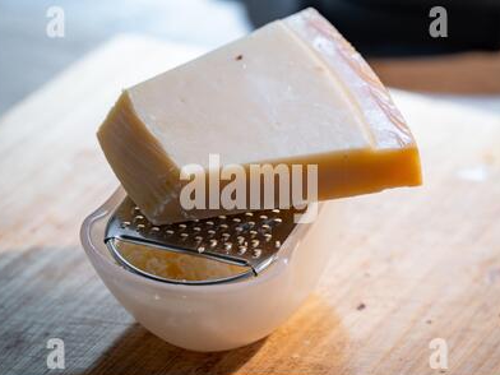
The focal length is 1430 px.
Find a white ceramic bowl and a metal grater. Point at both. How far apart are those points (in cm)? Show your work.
White ceramic bowl: at (216, 301), depth ~ 57.2 cm
Metal grater: at (204, 237), depth ~ 59.0 cm
Gap across the image ~ 2.6 cm
Depth gap = 59.0 - 57.2 = 1.8 cm
Total distance = sqrt(gap across the image**2 + depth gap**2) = sqrt(2.6**2 + 1.8**2) = 3.2 cm
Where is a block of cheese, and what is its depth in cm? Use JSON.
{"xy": [262, 119], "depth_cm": 58.7}
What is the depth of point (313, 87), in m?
0.601
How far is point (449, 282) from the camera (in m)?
0.657
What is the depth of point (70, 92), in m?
0.802
